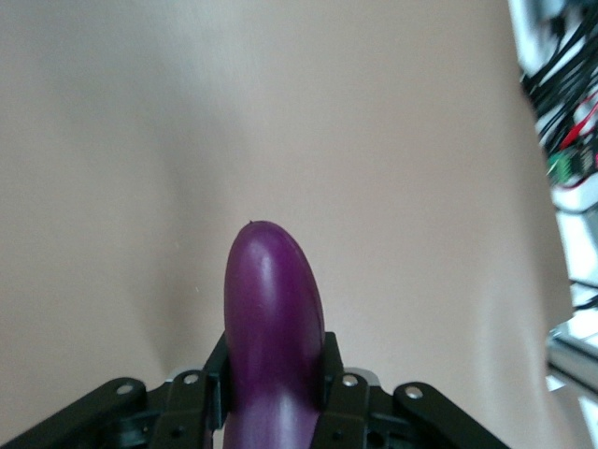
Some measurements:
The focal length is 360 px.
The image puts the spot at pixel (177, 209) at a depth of 319 mm.
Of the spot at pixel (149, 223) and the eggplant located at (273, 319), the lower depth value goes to the eggplant located at (273, 319).
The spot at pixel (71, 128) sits 297 mm from the camera.
